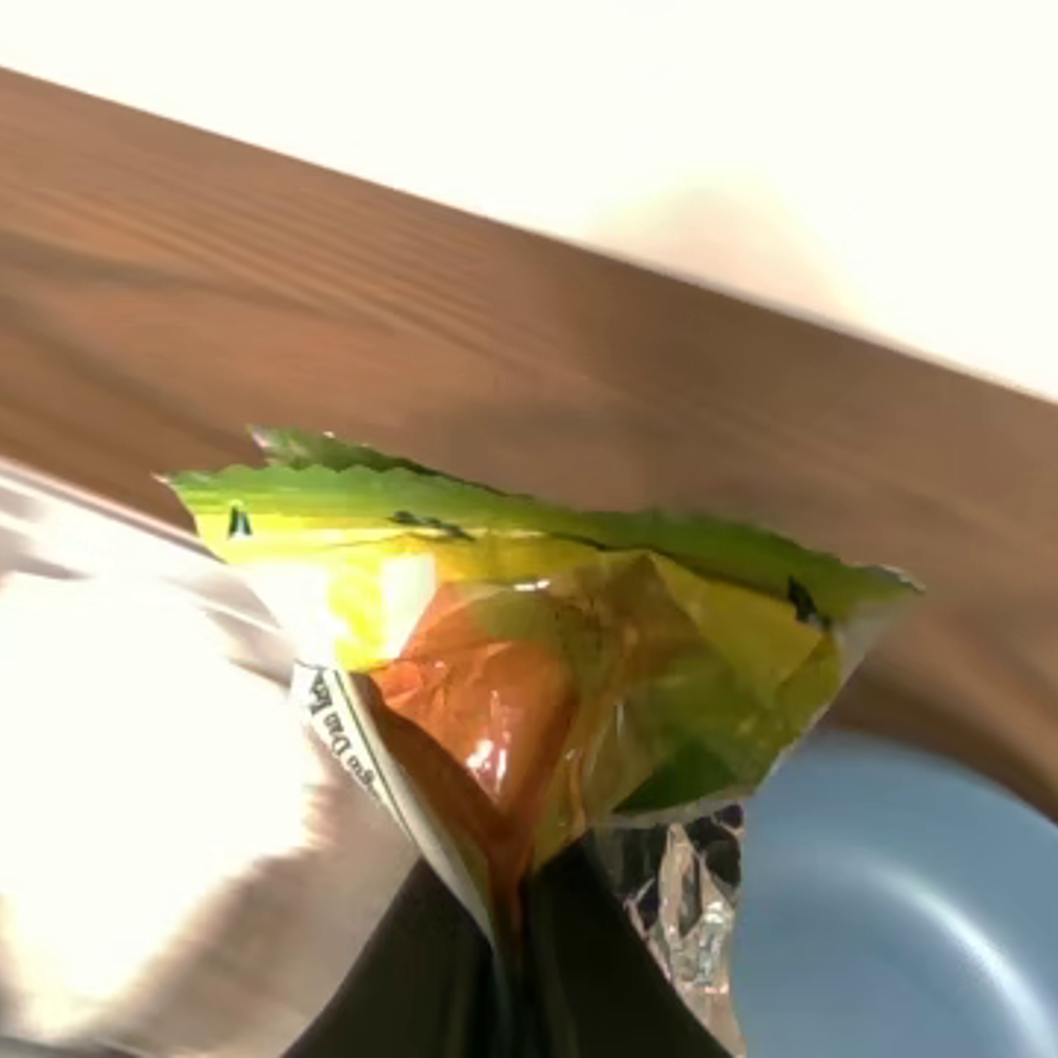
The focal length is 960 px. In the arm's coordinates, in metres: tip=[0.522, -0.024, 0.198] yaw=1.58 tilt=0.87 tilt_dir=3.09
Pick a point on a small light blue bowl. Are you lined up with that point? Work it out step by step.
Small light blue bowl: pixel (947, 938)
Going straight down, the gripper lands at: (485, 868)
Offset right in the picture ≈ 0.145 m
Offset up in the picture ≈ -0.005 m
Picture right, in the arm's axes = (cos(yaw), sin(yaw)) = (cos(1.58), sin(1.58)) = (-0.009, 1.000)
Picture up, in the arm's axes = (-sin(yaw), cos(yaw)) = (-1.000, -0.009)
Move = offset right * picture right + offset up * picture up = 0.145 * (-0.009, 1.000) + (-0.005) * (-1.000, -0.009) = (0.004, 0.145) m
Goal = tip + move = (0.522, -0.024) + (0.004, 0.145) = (0.526, 0.121) m
Distance to move = sqrt(0.004^2 + 0.145^2) = 0.145 m
Lined up (within 0.02 m)? 0.145 >= 0.02, so no
